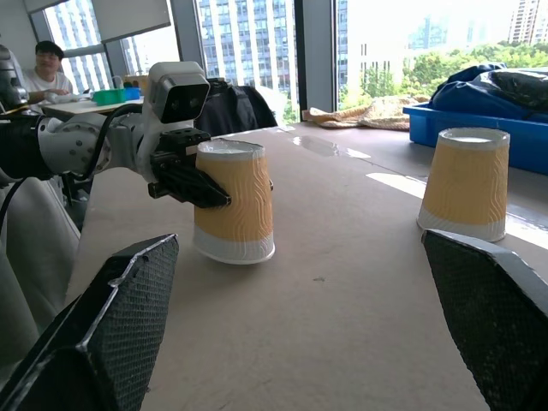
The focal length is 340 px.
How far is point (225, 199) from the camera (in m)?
0.25
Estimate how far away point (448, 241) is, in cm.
8.8
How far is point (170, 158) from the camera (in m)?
0.30
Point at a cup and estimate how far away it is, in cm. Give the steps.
Pixel: (233, 233)
Edges: (234, 140), (234, 263)
Apparent size = 263 − 140 = 123 px
True size ≈ 10.0 cm
Depth = focal length × true size / apparent size = 340 × 10.0 / 123 = 27.6 cm
